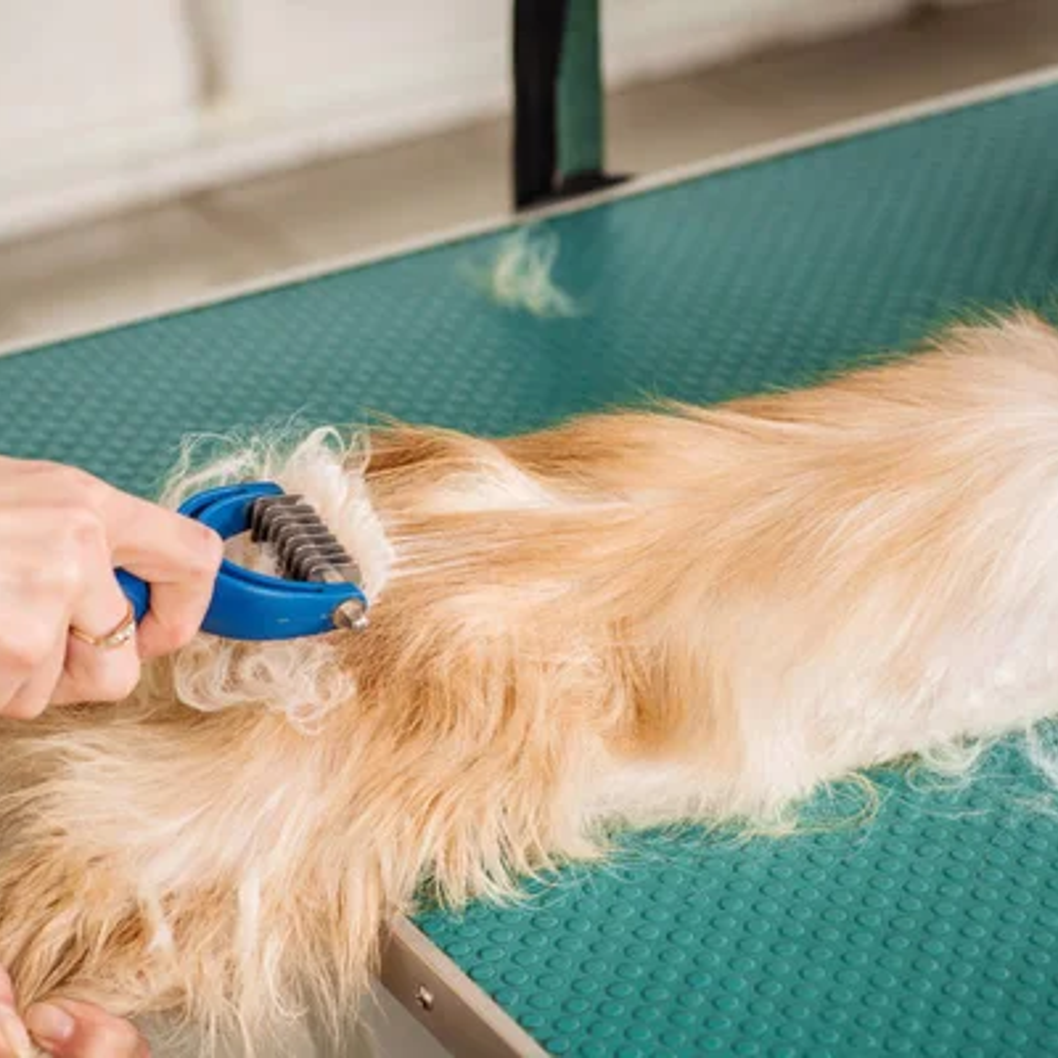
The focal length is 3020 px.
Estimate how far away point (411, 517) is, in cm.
105.0
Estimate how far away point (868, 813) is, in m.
1.01
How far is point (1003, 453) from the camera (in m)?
1.05
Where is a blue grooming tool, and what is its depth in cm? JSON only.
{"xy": [265, 593], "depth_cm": 96.6}
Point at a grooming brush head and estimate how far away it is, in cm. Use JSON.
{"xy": [305, 548], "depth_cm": 99.8}
